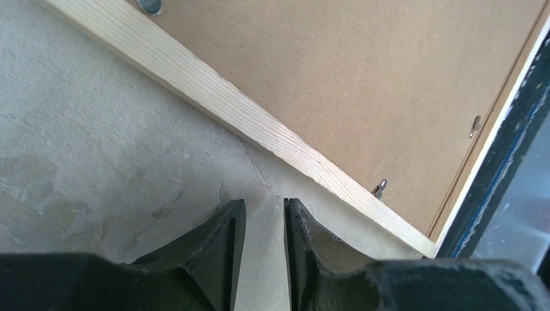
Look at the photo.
### Find the distance between pixel (x=536, y=59) and the camera. Report lengths in m. Just the number.
0.344

### Pixel (x=536, y=59) is how far from pixel (x=460, y=153) (m)? Just the number.
0.198

### Looking at this photo, what's the depth of pixel (x=78, y=103) (m)? Just the number.
0.101

### Need depth of pixel (x=460, y=153) from the camera. Report lengths in m. Just the number.
0.272

### Work out how far pixel (x=43, y=240) is from the camera's viewpoint. Report lengths in m. Just the number.
0.105

### Give the depth of pixel (x=157, y=186) relative to the camera. Report lengths in m. Just the number.
0.125

